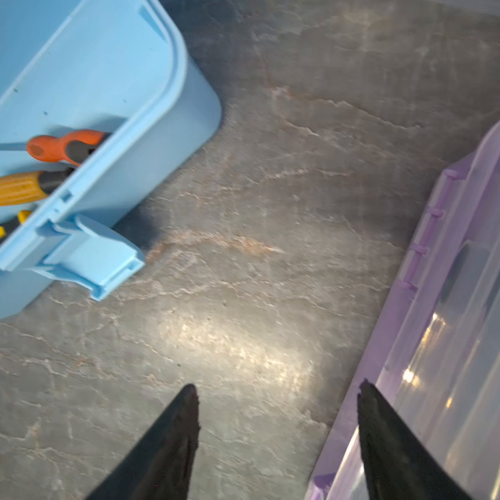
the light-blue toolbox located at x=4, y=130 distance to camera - 23.2 centimetres
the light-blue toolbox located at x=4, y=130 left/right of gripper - left
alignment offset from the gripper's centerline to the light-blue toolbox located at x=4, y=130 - 22.6 centimetres left, 6.3 centimetres up
